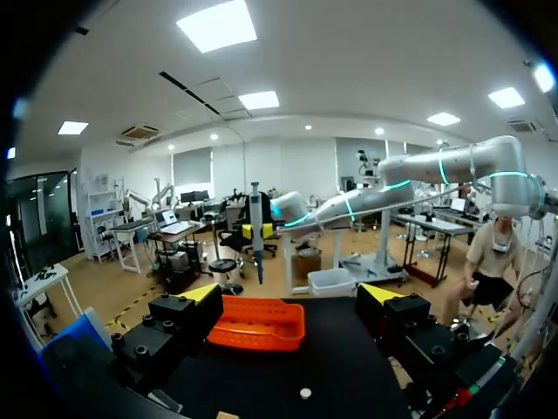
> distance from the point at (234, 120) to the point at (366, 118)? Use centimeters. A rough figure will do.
273 centimeters
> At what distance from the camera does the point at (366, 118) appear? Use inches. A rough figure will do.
126 inches
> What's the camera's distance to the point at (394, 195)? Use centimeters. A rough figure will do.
53 centimeters
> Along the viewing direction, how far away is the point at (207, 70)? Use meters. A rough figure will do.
1.49 meters
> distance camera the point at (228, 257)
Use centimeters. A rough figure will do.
296 centimeters
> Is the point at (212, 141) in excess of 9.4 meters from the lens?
no
